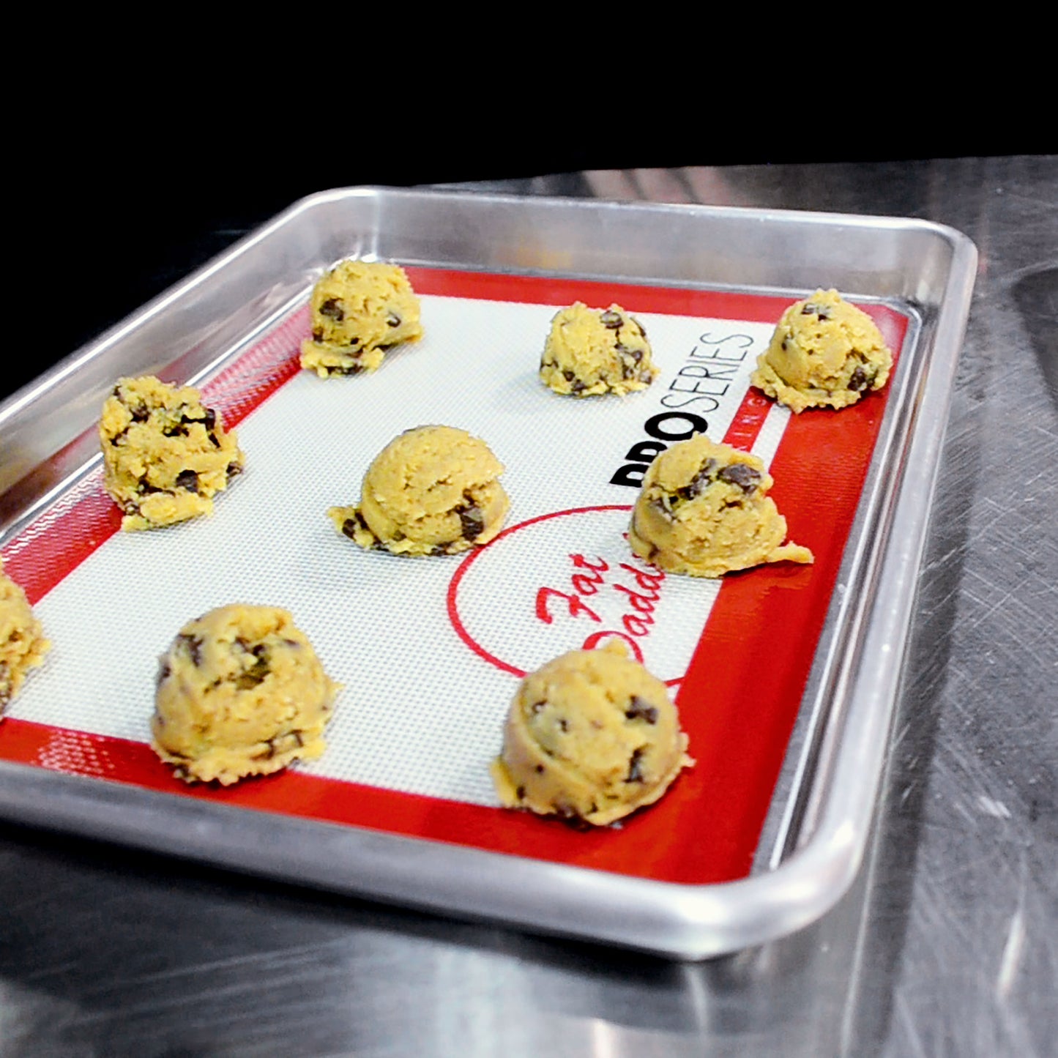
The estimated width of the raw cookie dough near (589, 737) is 1.8 inches.
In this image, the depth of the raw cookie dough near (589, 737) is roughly 16.9 inches.
